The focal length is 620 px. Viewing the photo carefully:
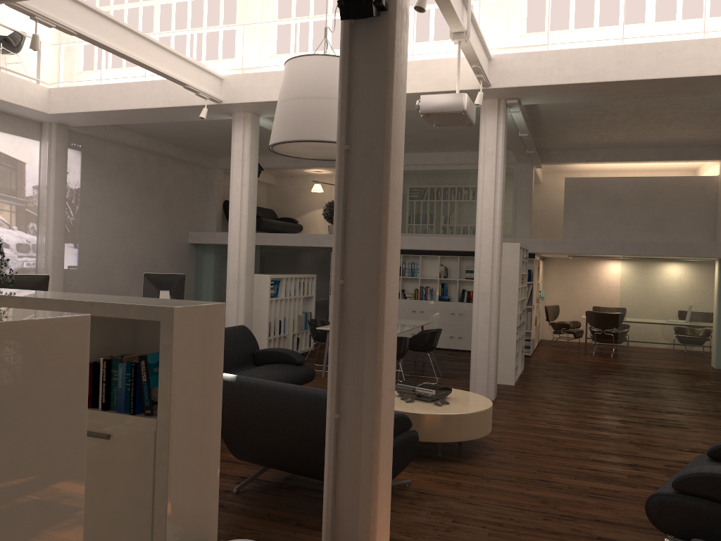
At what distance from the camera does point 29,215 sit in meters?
13.3

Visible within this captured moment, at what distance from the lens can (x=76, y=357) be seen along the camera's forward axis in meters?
2.83

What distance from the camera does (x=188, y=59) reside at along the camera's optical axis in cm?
1020

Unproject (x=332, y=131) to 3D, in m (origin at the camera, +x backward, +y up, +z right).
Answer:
(-7.52, 1.68, -0.34)

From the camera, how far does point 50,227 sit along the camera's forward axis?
1351 cm

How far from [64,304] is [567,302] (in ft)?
59.2

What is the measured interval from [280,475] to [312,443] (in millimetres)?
1395

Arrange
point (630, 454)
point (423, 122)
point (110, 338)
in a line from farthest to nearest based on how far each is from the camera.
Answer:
point (423, 122)
point (630, 454)
point (110, 338)

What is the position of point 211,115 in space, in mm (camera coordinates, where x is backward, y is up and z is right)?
(-12225, 3040, -2916)

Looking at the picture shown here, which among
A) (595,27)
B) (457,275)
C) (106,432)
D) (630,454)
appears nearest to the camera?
(106,432)

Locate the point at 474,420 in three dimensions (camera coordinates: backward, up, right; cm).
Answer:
(-707, -169, 130)

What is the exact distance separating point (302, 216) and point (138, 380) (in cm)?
1941

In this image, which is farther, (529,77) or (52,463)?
(529,77)

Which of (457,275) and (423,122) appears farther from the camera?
(457,275)

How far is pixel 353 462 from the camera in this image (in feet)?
14.5

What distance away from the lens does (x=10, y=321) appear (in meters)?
2.50

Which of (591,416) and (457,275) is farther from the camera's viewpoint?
(457,275)

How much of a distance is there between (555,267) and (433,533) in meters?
15.9

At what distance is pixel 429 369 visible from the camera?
13339mm

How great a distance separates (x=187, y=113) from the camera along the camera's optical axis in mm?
12123

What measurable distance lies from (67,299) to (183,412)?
1.01m

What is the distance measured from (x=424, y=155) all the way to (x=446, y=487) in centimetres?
1229

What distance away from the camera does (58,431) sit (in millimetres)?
2749
